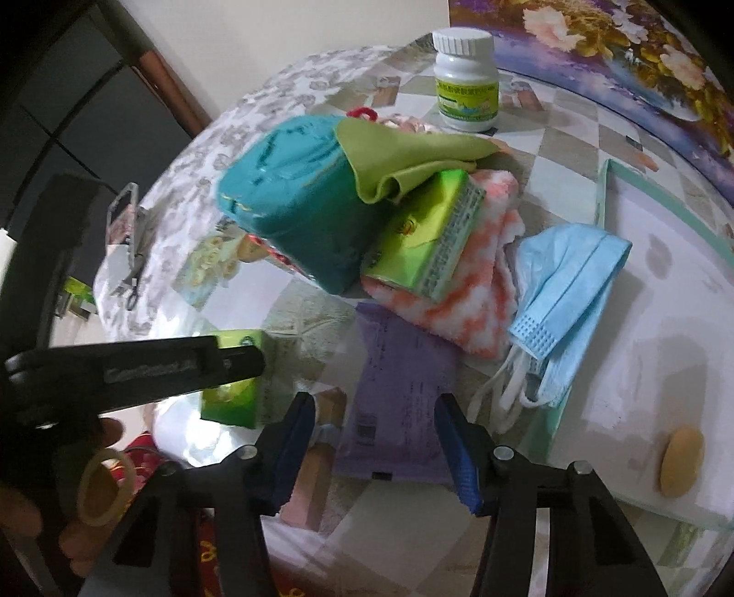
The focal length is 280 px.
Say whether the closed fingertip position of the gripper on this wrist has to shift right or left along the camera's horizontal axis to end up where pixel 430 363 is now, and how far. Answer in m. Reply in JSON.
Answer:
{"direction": "right", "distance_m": 0.029}

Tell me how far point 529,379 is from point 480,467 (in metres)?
0.07

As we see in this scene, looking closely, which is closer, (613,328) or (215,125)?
(613,328)

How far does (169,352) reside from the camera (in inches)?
2.89

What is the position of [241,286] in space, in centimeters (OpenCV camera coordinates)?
(-10.4, -2.9, 20.7)

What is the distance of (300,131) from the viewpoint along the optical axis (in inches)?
4.77

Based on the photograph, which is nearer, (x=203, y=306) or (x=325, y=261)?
(x=325, y=261)

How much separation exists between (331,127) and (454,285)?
0.10 meters

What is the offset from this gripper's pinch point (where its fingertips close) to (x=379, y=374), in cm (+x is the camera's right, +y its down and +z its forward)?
(0.2, -1.1, 1.1)

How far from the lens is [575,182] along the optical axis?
0.559ft

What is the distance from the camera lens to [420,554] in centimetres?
11.8

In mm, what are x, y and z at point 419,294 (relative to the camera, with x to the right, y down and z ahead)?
(21, -12, 120)

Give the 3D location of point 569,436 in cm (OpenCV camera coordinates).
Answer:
(11.2, 6.4, 12.1)

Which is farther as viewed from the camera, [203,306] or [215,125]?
[215,125]

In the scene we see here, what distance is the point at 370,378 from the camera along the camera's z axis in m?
0.14

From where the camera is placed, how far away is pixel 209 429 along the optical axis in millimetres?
176

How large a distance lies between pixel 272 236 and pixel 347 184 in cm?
4.0

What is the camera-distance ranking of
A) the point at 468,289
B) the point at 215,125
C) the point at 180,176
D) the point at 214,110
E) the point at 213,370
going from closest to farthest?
the point at 213,370
the point at 468,289
the point at 180,176
the point at 215,125
the point at 214,110

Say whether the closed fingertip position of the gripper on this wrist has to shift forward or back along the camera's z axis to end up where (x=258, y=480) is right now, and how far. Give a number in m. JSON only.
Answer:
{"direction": "back", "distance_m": 0.065}

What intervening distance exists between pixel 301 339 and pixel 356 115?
0.20 m

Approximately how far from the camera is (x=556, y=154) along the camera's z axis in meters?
0.18

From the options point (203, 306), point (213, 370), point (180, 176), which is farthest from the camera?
point (180, 176)

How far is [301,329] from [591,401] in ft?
0.62

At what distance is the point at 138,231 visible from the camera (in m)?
0.29

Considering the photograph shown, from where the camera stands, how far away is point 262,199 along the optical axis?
11.0 cm

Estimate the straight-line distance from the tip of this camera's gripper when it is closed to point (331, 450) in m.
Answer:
0.05

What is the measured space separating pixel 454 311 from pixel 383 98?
0.29 meters
